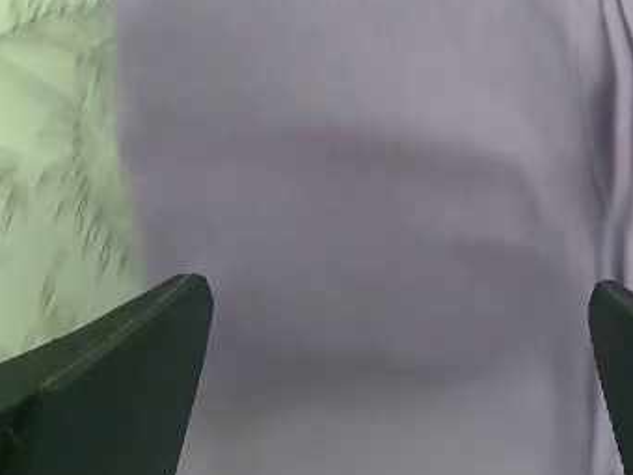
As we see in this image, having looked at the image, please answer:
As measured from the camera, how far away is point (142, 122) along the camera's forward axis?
0.17 m

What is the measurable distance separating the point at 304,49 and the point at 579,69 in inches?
2.61

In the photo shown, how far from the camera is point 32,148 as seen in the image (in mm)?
174

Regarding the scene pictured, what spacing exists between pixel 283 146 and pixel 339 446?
0.248 feet

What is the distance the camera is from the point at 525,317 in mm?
180

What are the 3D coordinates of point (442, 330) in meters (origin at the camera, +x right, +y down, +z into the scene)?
(0.031, 0.023, 0.180)

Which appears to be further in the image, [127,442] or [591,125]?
[591,125]

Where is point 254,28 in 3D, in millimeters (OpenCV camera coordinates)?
(-14, -48, 169)

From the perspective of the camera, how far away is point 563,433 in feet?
0.61

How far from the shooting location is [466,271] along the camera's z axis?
0.18 m

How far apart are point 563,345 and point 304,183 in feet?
0.25

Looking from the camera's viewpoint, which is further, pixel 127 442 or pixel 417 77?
pixel 417 77

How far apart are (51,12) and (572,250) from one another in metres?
0.14

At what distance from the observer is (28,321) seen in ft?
0.59

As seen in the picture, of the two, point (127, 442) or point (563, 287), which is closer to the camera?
point (127, 442)

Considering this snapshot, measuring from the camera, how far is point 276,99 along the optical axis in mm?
171

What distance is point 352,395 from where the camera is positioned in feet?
0.60

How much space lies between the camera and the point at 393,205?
175 mm

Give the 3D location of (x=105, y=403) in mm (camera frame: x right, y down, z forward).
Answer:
(-29, 23, 105)

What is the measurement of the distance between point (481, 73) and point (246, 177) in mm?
61
